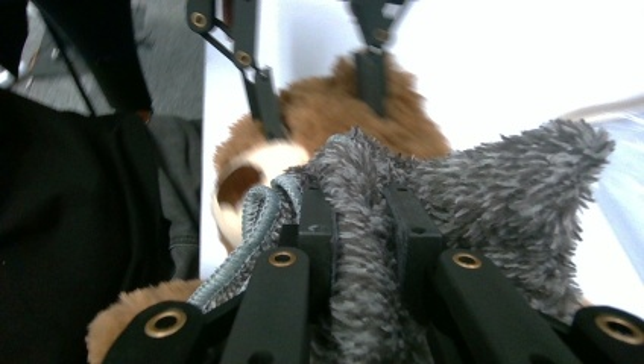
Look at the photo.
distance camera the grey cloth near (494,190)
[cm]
9.4

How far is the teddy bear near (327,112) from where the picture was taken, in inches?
6.4

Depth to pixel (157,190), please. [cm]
34.2

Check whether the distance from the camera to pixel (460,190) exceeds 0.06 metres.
Yep

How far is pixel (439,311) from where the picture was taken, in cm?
6.7

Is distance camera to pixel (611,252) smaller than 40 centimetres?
Yep

